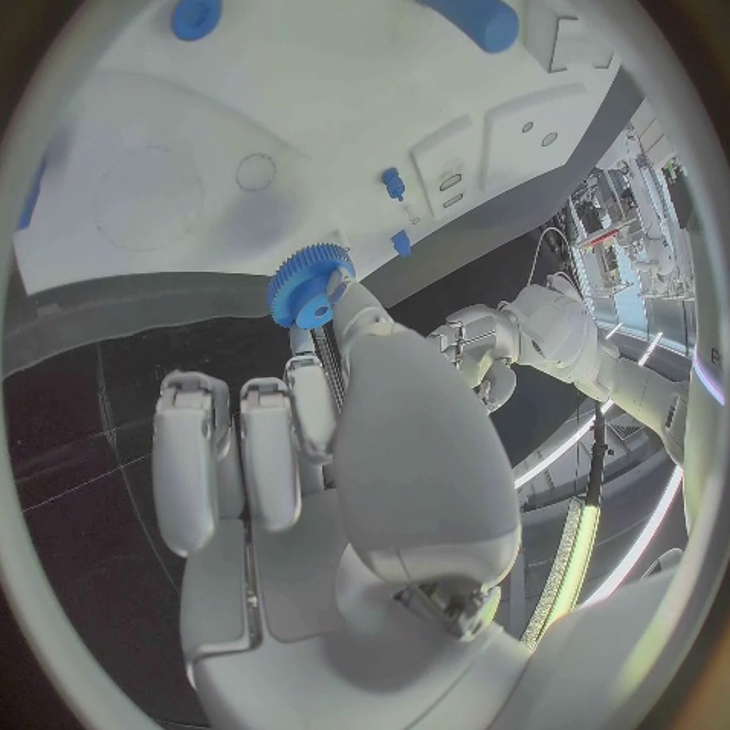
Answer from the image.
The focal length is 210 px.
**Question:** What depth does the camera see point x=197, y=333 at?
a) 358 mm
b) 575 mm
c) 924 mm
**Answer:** b

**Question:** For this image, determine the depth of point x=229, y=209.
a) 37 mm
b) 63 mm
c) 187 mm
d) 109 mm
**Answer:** d

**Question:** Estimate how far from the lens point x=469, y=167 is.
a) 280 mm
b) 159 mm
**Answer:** b

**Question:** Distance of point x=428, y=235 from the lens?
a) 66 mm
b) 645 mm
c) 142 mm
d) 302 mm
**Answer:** d

